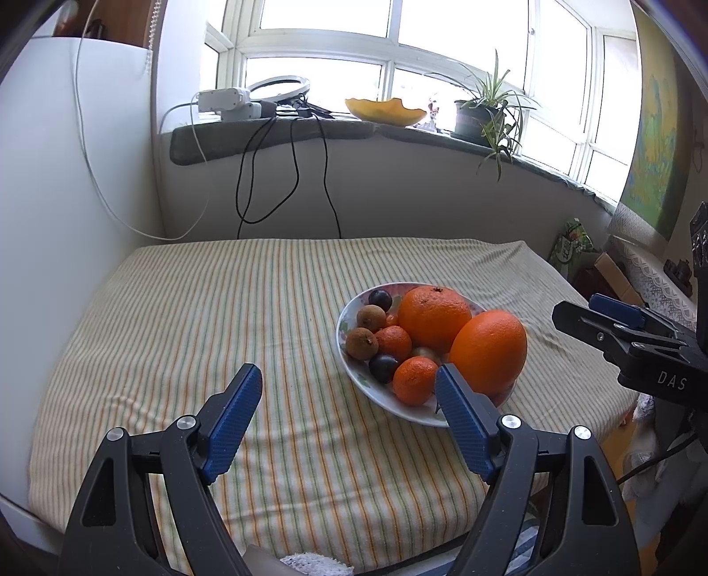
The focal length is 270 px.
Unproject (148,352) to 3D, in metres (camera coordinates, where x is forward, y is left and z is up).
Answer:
(0.221, 0.207, -0.060)

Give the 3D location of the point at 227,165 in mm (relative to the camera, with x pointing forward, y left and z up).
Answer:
(448, 235, 253)

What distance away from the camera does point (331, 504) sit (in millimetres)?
141

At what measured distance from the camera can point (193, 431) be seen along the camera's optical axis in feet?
0.21

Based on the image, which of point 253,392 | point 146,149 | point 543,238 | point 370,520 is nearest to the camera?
point 253,392

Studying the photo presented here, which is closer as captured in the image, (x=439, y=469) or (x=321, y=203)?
(x=439, y=469)

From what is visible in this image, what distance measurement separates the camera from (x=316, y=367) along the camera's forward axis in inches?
9.33

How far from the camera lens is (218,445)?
6.6cm

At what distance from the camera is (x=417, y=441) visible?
0.605ft

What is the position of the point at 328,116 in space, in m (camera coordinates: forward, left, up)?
(0.537, 0.045, 0.419)

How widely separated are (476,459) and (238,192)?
542mm

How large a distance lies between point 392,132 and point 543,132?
1.51 meters

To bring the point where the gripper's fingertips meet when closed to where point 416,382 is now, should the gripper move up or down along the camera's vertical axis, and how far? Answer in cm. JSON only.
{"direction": "down", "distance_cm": 2.6}

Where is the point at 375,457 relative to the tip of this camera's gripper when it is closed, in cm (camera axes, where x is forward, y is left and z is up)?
(4.3, -2.0, -8.4)

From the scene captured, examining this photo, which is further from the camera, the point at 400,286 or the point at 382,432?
the point at 400,286

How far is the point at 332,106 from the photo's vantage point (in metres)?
1.04

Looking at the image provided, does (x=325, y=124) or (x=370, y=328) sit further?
(x=325, y=124)

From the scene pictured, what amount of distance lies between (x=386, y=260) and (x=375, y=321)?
0.598 ft

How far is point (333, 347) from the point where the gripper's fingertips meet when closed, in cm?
13.1

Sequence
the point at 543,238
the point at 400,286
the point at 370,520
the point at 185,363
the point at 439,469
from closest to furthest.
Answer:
the point at 370,520 < the point at 439,469 < the point at 185,363 < the point at 400,286 < the point at 543,238

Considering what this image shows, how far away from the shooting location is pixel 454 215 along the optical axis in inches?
23.81

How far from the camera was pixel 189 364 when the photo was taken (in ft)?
0.72

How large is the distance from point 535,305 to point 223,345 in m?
0.42

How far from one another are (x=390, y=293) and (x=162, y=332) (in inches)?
10.21

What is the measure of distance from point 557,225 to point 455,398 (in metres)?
0.92

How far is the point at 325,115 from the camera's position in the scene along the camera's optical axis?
21.26 inches

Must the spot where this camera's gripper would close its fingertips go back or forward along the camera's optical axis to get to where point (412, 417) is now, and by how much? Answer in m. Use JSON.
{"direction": "forward", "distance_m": 0.039}
